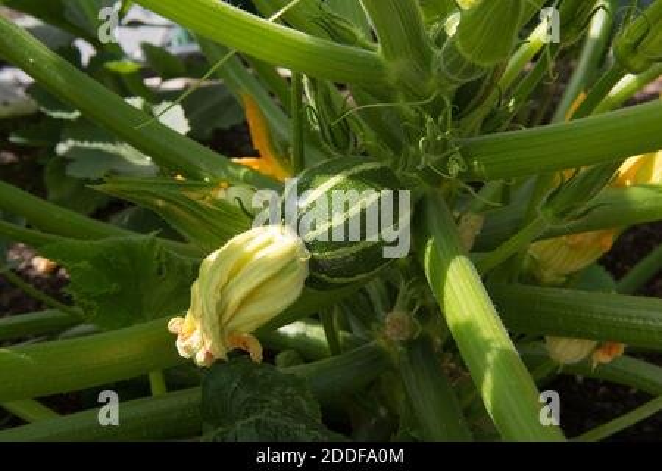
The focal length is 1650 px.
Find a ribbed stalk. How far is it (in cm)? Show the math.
Location: (480, 333)
Opposite edges: (427, 200), (530, 439)
Size in pixels = √((530 − 427)² + (439 − 200)²) = 260 px
Real size ≈ 12.1 cm
Distance from the camera = focal length × real size ÷ size in pixels = 1650 × 12.1 ÷ 260 = 76.8 cm
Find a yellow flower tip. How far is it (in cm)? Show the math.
Location: (241, 293)
Opposite edges: (184, 356), (294, 234)
Size in pixels = √((294 − 184)² + (356 − 234)²) = 164 px
Real size ≈ 7.8 cm
Distance from the camera = focal length × real size ÷ size in pixels = 1650 × 7.8 ÷ 164 = 78.5 cm
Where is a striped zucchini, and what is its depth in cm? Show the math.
Location: (342, 218)
Opposite edges: (334, 287), (347, 158)
Size in pixels = √((347 − 334)² + (287 − 158)²) = 130 px
Real size ≈ 6.6 cm
Distance from the camera = focal length × real size ÷ size in pixels = 1650 × 6.6 ÷ 130 = 83.8 cm
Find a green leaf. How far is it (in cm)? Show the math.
Location: (124, 278)
Opposite edges: (41, 253), (189, 292)
Size in pixels = √((189 − 41)² + (292 − 253)²) = 153 px
Real size ≈ 7.9 cm
Distance from the camera = focal length × real size ÷ size in pixels = 1650 × 7.9 ÷ 153 = 85.2 cm
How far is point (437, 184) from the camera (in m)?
0.899
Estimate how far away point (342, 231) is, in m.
0.823
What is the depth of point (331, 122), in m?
0.866
